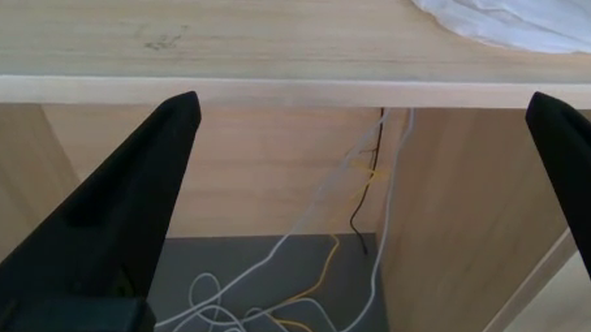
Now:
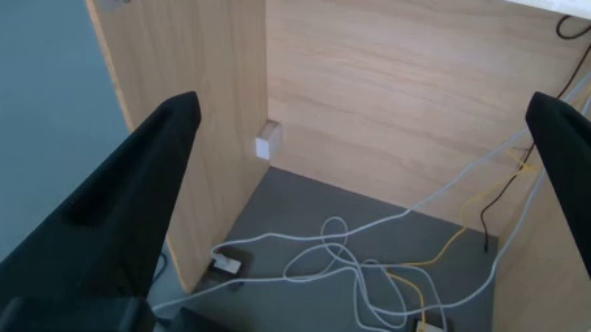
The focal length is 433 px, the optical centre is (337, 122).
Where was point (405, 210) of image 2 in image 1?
[280, 238]
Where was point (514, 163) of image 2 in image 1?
[366, 170]
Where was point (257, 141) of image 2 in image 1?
hidden
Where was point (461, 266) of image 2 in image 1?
[347, 280]
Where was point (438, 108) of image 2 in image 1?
[274, 133]
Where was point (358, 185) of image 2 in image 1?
[220, 228]
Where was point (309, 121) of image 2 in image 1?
hidden
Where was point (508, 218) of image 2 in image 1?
[379, 216]
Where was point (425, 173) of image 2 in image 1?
[285, 198]
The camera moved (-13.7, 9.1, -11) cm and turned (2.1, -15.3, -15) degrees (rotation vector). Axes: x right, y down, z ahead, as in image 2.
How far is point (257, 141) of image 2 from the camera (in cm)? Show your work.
Same point in image 1: hidden, so can't triangulate
Estimated depth ≈ 121.2 cm
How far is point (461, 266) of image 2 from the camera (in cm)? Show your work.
Same point in image 1: (347, 280)
Lens distortion: small
With the camera's turn undone = (347, 280) rotated by (-2.1, 15.3, 15) degrees = (420, 316)
Disparity in y = 316 − 266 = 50 px
Pixels from centre = 316 − 122 = 194 px
Depth = (focal length × move down − pixels from centre × move ahead) / disparity = (433 × 9.1 − 194 × (-11)) / 50 = (3940.3 − (-2134)) / 50 = 6074.3 / 50 = 121.5 cm
